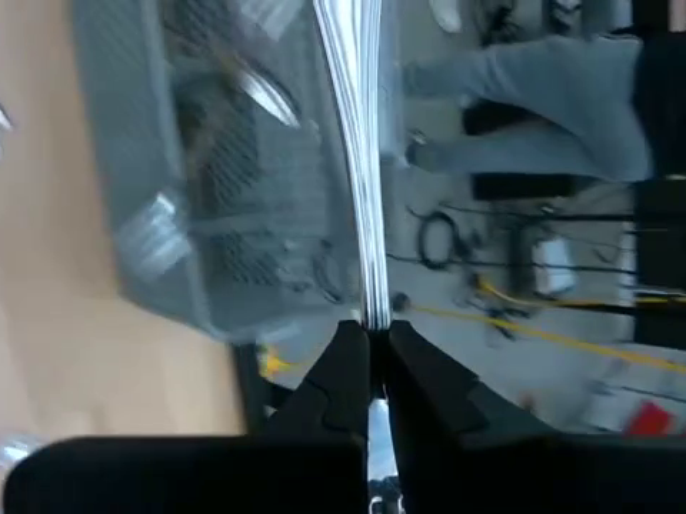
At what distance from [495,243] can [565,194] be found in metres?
0.564

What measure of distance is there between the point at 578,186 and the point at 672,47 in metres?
0.985

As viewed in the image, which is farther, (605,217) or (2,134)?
(605,217)

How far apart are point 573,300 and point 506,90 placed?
67.97 inches

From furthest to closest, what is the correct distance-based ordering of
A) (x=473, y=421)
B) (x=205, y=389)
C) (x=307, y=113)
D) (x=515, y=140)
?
(x=515, y=140) → (x=205, y=389) → (x=307, y=113) → (x=473, y=421)

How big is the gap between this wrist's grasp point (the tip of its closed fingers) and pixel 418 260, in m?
1.986

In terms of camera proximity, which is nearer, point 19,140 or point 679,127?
point 19,140

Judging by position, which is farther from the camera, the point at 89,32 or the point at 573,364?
the point at 573,364

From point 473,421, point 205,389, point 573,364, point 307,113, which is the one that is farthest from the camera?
point 573,364

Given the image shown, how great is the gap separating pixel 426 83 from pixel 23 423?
1666 mm

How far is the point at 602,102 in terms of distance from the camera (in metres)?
1.243

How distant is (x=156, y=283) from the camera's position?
286 millimetres

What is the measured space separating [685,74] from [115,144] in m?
1.335

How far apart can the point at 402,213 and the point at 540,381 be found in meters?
1.825

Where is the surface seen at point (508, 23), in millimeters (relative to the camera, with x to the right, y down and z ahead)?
(897, -1272, 2517)

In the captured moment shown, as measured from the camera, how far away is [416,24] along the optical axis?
1.976 m

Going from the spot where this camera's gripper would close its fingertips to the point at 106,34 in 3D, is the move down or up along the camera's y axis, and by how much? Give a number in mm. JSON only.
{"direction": "up", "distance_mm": 152}

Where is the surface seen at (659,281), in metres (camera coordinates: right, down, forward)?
(1.512, 0.120, 2.231)

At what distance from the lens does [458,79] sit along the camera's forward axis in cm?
157.2

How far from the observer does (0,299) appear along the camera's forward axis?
0.282m

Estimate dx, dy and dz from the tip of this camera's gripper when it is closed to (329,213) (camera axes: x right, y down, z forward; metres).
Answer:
(-0.015, -0.046, 0.177)

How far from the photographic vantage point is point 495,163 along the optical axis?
1639 millimetres

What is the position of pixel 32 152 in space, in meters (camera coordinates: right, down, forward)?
(-0.204, -0.069, 0.292)

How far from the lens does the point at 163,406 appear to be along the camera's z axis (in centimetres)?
36.4

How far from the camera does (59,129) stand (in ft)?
0.993

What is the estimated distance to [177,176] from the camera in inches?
9.33

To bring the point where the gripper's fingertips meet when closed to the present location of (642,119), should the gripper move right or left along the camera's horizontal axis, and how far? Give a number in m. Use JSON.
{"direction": "right", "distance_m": 0.767}
